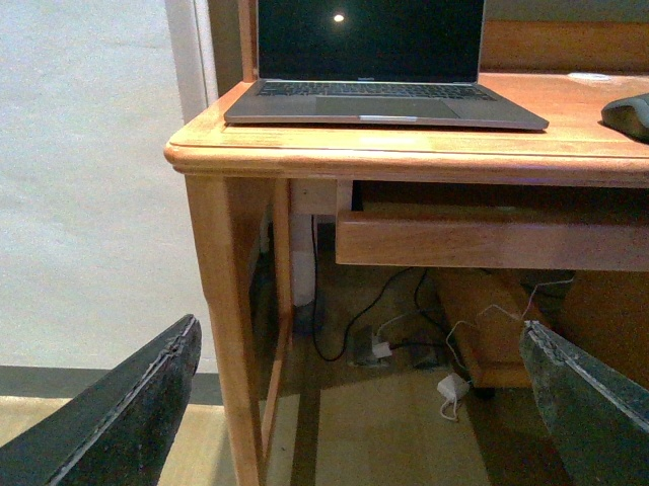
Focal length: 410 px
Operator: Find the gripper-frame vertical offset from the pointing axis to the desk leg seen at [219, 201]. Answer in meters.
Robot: Go 0.076 m down.
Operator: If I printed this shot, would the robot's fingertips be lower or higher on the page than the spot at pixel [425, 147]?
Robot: The robot's fingertips are lower in the shot.
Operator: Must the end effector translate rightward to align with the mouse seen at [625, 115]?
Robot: Yes
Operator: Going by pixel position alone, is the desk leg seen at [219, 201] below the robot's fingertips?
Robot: No.
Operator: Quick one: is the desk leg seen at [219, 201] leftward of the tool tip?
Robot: Yes
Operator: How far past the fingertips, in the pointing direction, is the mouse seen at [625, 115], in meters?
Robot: 0.304 m along the approach axis.
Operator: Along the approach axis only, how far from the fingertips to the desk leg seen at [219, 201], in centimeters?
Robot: Something like 25.9 cm.
